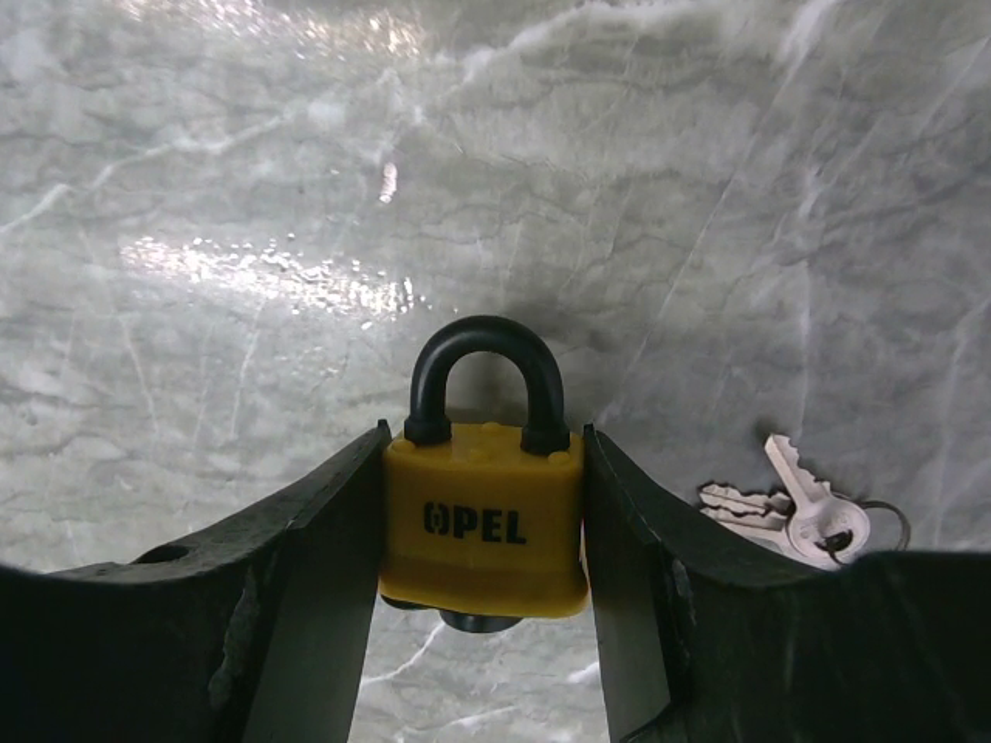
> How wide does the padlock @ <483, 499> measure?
about 4.1cm
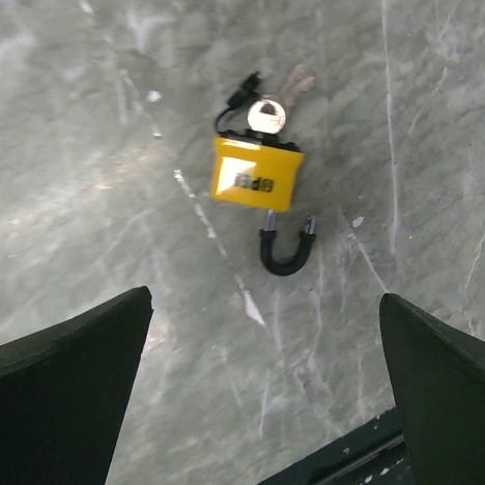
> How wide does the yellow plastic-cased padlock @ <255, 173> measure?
about 4.4cm
